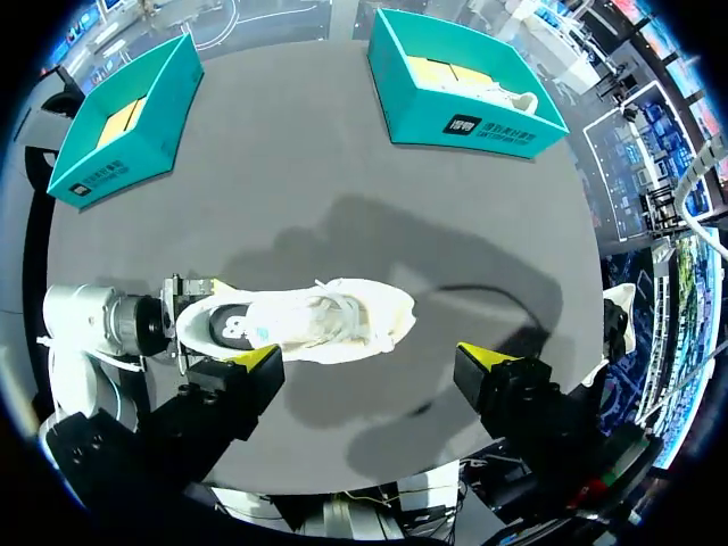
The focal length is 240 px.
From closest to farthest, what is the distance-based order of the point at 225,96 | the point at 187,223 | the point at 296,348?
1. the point at 296,348
2. the point at 187,223
3. the point at 225,96

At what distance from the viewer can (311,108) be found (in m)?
0.369

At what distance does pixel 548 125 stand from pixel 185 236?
2.186 ft

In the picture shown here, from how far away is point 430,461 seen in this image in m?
0.318

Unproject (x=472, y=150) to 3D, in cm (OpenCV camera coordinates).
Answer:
(20.7, -22.4, 41.5)

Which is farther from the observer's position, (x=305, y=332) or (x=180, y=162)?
(x=180, y=162)

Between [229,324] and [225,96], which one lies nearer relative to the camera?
[229,324]

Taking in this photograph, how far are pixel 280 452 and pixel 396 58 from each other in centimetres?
65.3

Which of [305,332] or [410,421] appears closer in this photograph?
[305,332]

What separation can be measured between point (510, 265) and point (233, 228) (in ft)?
1.558

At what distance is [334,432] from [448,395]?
19.4 centimetres

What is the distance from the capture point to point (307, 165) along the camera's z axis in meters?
0.353

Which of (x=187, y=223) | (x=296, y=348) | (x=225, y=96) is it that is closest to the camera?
(x=296, y=348)

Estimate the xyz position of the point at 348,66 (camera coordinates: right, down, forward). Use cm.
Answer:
(-4.5, -42.9, 39.9)

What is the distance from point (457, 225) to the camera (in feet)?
1.259

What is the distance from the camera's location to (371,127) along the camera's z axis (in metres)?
0.382

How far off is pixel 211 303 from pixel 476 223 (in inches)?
16.36

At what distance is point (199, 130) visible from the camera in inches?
12.84

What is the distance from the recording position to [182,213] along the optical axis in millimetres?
305

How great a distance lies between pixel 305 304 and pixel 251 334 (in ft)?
0.229

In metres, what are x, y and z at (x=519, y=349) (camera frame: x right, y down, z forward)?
(0.288, 0.168, 0.376)

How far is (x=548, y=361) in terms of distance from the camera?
38.8 centimetres

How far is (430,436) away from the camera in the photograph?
325 mm
